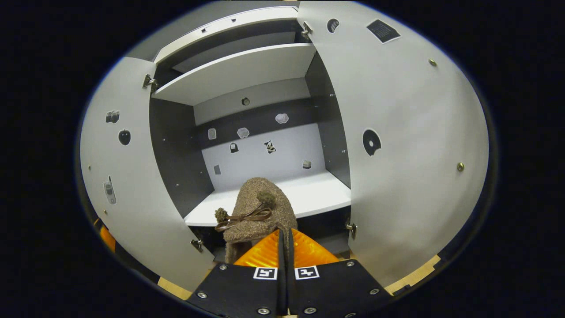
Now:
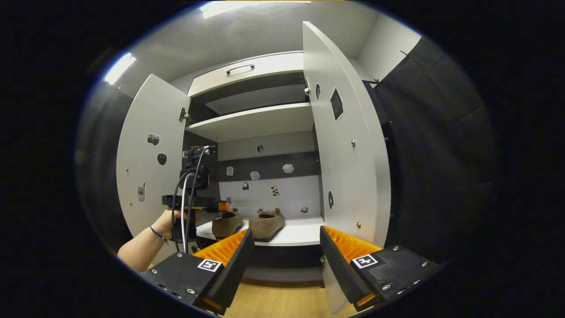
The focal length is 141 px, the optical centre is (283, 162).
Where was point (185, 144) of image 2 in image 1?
[152, 114]
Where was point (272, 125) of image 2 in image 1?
[258, 70]
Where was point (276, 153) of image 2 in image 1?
[265, 104]
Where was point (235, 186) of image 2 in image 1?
[222, 150]
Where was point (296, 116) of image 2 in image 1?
[290, 59]
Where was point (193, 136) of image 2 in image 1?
[161, 103]
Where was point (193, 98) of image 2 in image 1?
[159, 63]
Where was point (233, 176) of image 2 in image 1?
[217, 138]
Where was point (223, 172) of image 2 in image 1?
[204, 137]
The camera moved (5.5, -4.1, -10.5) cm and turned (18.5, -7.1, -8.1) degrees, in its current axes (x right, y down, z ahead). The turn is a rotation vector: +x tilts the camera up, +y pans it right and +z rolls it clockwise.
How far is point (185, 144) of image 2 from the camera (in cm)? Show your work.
Match in image 1: (152, 114)
Lens distortion: too large to triangulate
Estimated depth ≈ 47.0 cm
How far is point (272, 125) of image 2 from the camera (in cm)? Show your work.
Match in image 1: (258, 70)
Lens distortion: too large to triangulate
Estimated depth ≈ 57.4 cm
